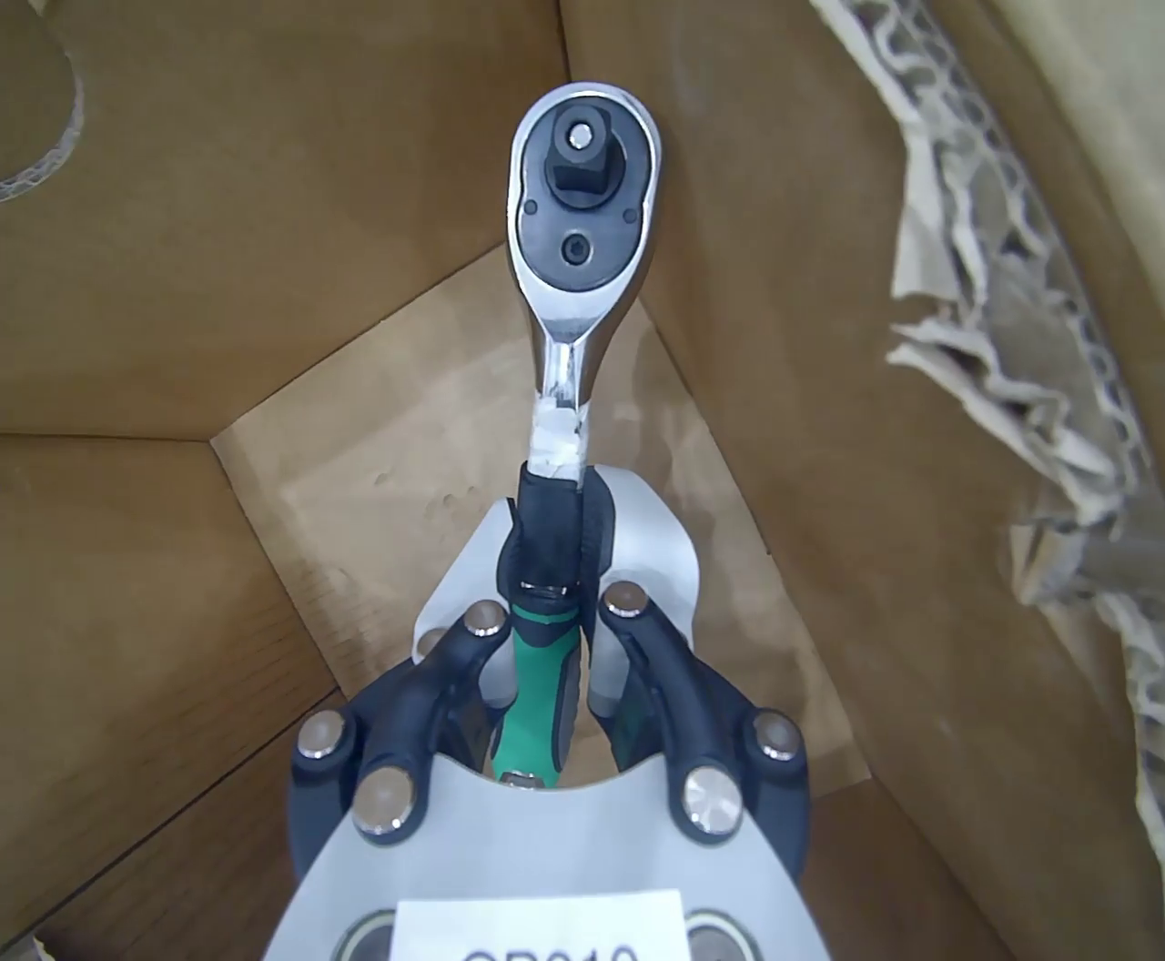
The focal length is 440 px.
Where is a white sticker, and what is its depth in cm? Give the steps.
Pixel: (546, 929)
Edge pixels: (395, 925), (684, 925)
Size in the image = 684 - 395 = 289 px
Physical size ≈ 3.2 cm
Distance from the camera = focal length · physical size / size in the image = 440 · 3.2 / 289 = 4.9 cm
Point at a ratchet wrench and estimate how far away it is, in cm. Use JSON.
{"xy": [584, 189], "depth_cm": 8.5}
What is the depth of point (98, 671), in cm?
14.8
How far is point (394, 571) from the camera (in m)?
0.214
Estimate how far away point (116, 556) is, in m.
0.171
